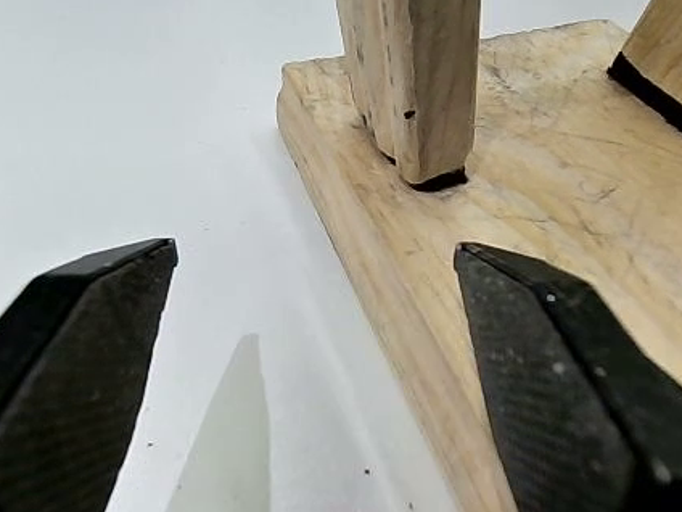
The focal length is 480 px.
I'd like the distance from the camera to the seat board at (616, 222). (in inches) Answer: Somewhere near 5.2 in.
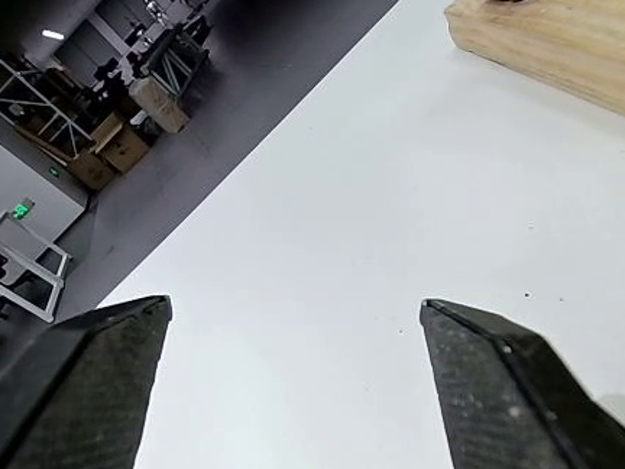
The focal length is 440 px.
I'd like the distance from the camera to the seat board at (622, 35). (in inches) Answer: Somewhere near 7.1 in.
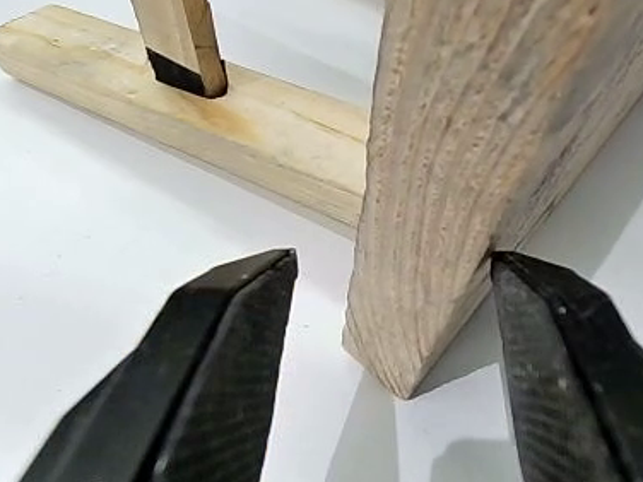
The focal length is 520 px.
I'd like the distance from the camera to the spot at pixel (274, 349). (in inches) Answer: Somewhere near 3.6 in.
